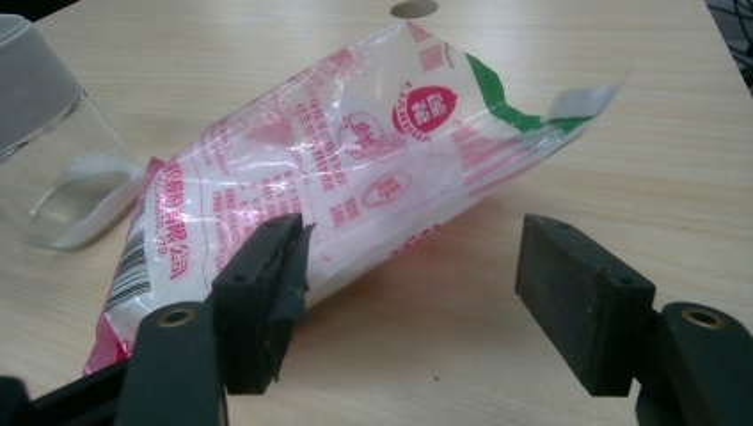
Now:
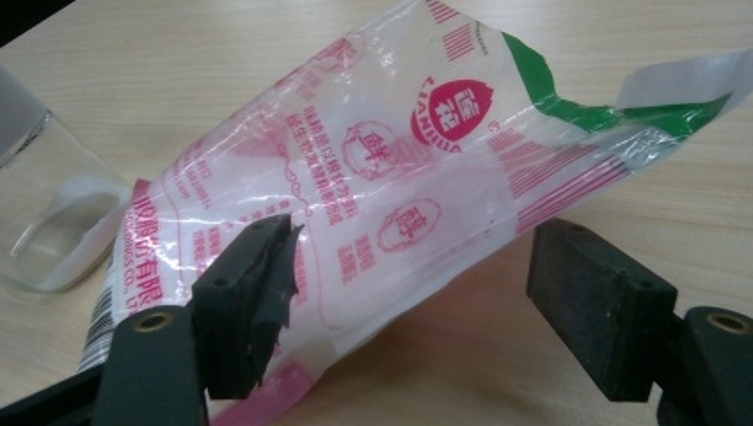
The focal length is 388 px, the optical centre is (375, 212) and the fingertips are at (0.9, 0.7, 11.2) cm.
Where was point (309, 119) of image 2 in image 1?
[313, 108]
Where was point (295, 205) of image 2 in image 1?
[297, 174]
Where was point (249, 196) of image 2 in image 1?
[260, 165]
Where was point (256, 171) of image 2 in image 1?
[267, 146]
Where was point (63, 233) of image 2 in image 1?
[78, 200]
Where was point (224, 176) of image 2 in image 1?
[241, 149]
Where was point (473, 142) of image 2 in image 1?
[440, 135]
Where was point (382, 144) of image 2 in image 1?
[369, 131]
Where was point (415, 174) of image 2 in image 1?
[394, 155]
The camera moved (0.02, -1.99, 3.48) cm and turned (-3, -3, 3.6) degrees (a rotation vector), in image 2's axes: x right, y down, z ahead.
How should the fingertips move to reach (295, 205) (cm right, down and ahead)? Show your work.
In image 1: (297, 174)
Lens distortion: small
Corrected for the turn = (297, 174) rotated by (3, 3, -3.6) degrees = (315, 158)
Parallax in y = 158 - 205 = -47 px
Pixels from centre = 158 - 212 = -54 px
Depth = (focal length * move down - pixels from centre * move ahead) / parallax = (388 * (-1.99) - (-54) * 3.48) / (-47) = (-772.12 - (-187.92)) / (-47) = -584.2 / (-47) = 12.4 cm
Right of the camera = (x - centre x) * depth / focal length = (295 - 375) * 12.4 / 388 = -2.6 cm
Down from the camera = (y - centre y) * depth / focal length = (205 - 212) * 12.4 / 388 = -0.2 cm
From the fingertips = (right, down, depth) - fingertips = (-2.6, -0.2, 12.4) - (0.9, 0.7, 11.2) = (-3.5, -0.9, 1.2) cm
Would the fingertips close on that exact spot? maybe
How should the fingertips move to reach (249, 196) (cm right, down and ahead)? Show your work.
In image 1: (260, 165)
Lens distortion: small
Corrected for the turn = (260, 165) rotated by (3, 3, -3.6) degrees = (278, 152)
Parallax in y = 152 - 196 = -44 px
Pixels from centre = 152 - 212 = -60 px
Depth = (focal length * move down - pixels from centre * move ahead) / parallax = (388 * (-1.99) - (-60) * 3.48) / (-44) = (-772.12 - (-208.8)) / (-44) = -563.32 / (-44) = 12.8 cm
Right of the camera = (x - centre x) * depth / focal length = (249 - 375) * 12.8 / 388 = -4.2 cm
Down from the camera = (y - centre y) * depth / focal length = (196 - 212) * 12.8 / 388 = -0.5 cm
From the fingertips = (right, down, depth) - fingertips = (-4.2, -0.5, 12.8) - (0.9, 0.7, 11.2) = (-5.1, -1.2, 1.6) cm
Would the fingertips close on that exact spot? no
